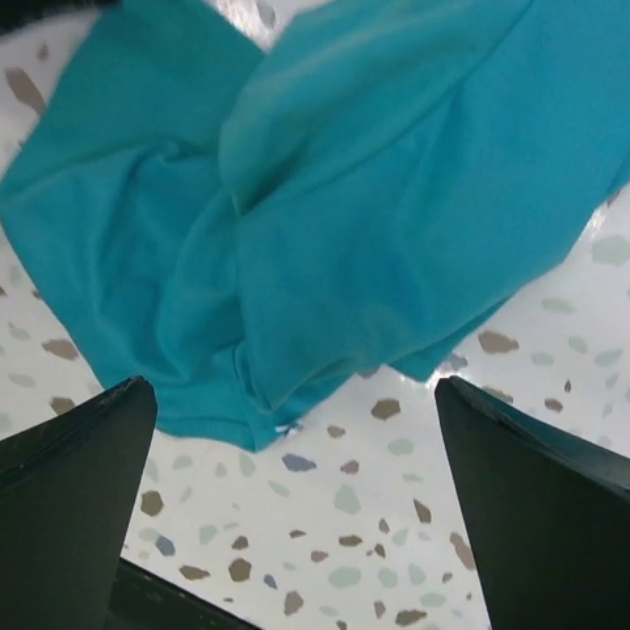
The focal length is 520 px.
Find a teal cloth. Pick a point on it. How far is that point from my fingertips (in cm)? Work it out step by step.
Where the fingertips would meet: pixel (293, 385), depth ≈ 14.9 cm
Teal cloth: pixel (248, 229), depth ≈ 20.2 cm
Ahead = object depth - fingertip depth = 20.2 - 14.9 = 5.3 cm
Right of the fingertips ≈ -1.8 cm
Down from the fingertips ≈ -5.5 cm
Distance = sqrt(ahead^2 + right^2 + down^2) = sqrt(5.3^2 + (-1.8)^2 + (-5.5)^2) = 7.8 cm
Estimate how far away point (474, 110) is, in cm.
19.1
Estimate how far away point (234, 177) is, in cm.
20.2
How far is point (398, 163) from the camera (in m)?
0.20
